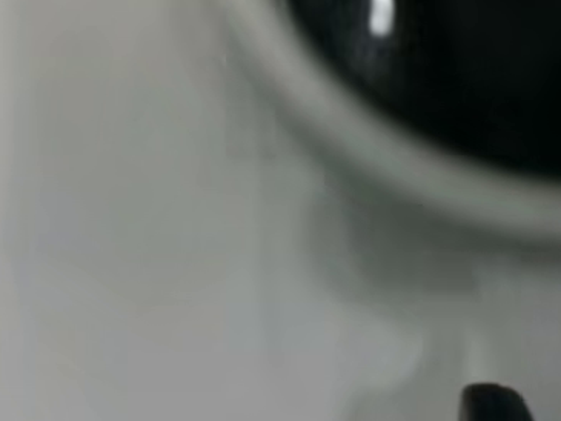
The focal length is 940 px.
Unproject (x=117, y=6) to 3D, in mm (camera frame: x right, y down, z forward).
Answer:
(-35, -44, 210)

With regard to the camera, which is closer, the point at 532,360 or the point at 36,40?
the point at 532,360

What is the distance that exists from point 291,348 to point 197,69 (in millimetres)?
64

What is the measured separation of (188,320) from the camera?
207 millimetres

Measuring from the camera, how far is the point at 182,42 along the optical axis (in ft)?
0.68

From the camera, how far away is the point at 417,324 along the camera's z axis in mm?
198

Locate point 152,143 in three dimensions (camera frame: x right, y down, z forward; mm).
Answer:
(-28, -15, 209)

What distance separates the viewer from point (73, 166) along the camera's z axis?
0.21 metres

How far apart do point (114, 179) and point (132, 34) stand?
0.104ft

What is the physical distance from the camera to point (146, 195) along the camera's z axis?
209 millimetres

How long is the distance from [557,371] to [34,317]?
114mm

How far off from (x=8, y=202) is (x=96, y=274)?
26mm

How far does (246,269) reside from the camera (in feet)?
0.67

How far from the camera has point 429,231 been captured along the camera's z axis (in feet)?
0.65

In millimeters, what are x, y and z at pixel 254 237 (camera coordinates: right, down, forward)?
(-6, 6, 204)

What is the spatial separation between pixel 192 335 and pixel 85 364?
25 mm

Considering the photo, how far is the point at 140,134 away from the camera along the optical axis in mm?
209

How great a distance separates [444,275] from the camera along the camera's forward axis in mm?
197

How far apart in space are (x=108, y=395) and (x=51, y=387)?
0.51 inches
